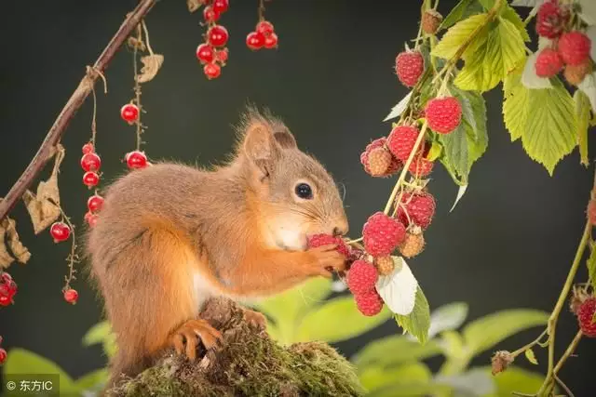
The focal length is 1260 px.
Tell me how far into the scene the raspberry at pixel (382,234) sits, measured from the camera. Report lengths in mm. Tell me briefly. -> The z-distance from the camera to the raspberry at pixel (382,234) is 582 mm.
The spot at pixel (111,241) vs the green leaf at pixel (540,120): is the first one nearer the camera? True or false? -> false
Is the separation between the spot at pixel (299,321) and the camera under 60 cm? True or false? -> false
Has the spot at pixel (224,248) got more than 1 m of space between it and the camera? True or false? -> false
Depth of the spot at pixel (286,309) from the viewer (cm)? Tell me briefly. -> From where the picture was taken, the spot at pixel (286,309) is about 88.3 cm away.
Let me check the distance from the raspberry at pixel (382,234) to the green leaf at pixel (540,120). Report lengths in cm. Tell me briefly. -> The raspberry at pixel (382,234) and the green leaf at pixel (540,120) are 9.5 cm apart.
